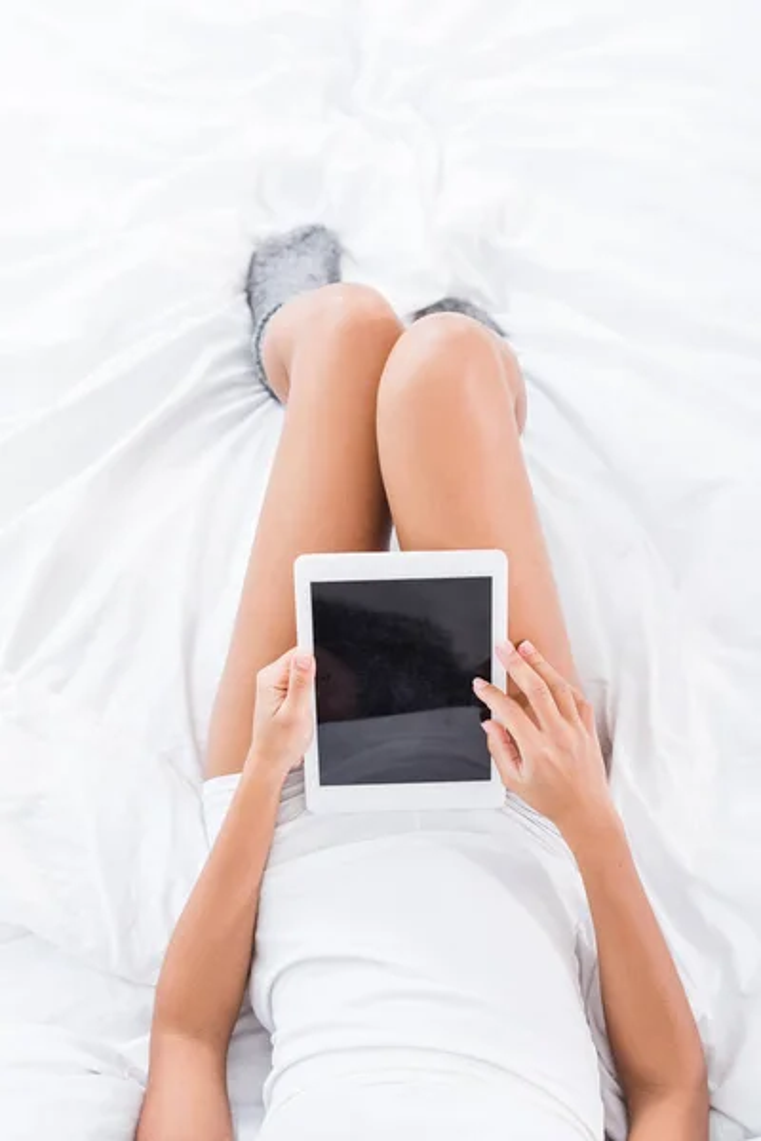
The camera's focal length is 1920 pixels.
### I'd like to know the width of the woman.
0.34 m

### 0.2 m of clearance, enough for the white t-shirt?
nope

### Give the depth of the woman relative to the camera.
1.65 m

